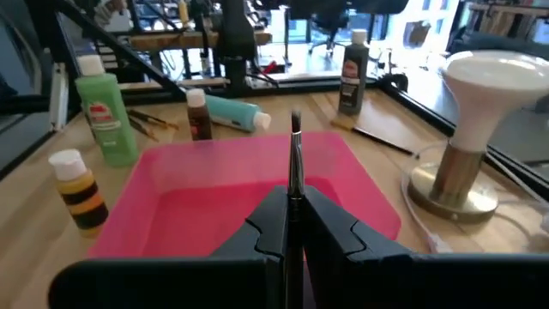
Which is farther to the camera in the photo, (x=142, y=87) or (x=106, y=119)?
(x=142, y=87)

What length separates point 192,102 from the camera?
1.416 ft

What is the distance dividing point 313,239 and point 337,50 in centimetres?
474.5

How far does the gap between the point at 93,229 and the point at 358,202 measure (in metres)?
0.296

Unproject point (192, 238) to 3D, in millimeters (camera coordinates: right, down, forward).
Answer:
(-88, 94, 307)

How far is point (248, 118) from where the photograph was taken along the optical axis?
1.659ft

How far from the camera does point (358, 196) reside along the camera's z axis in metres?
0.314

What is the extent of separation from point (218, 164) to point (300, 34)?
453.7 cm

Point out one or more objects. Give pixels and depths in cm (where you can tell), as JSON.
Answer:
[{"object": "thin brush", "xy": [295, 154]}, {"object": "pink tray", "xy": [171, 210], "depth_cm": 34.5}]

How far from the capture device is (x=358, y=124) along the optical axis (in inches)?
21.35

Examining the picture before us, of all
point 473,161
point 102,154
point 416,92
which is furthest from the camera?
point 416,92

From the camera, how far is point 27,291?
256mm

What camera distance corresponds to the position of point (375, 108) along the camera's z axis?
0.613 meters

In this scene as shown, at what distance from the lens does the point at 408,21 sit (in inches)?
168.89

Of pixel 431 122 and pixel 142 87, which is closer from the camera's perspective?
pixel 431 122

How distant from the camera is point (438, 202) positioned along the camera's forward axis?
32.4cm

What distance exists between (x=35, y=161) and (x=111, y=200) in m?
0.202

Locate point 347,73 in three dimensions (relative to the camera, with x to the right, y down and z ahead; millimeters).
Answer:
(147, -156, 548)
